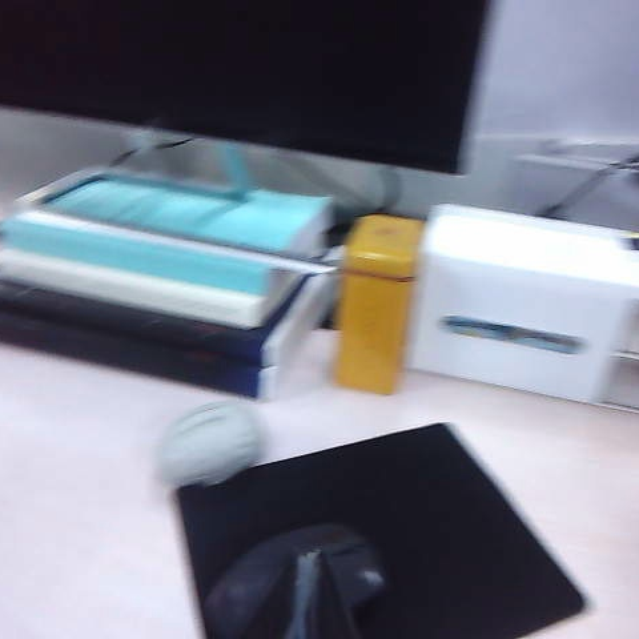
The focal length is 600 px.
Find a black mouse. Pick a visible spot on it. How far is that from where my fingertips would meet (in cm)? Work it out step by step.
Where the fingertips would meet: pixel (305, 553), depth ≈ 9.6 cm
Black mouse: pixel (296, 586), depth ≈ 8.6 cm
Ahead = object depth - fingertip depth = 8.6 - 9.6 = -1.0 cm
Right of the fingertips ≈ 0.0 cm
Down from the fingertips ≈ 0.1 cm
Total distance = sqrt(ahead^2 + right^2 + down^2) = sqrt((-1.0)^2 + 0.0^2 + 0.1^2) = 1.0 cm
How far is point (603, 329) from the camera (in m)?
0.505
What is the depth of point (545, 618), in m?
0.360
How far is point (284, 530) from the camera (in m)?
0.399
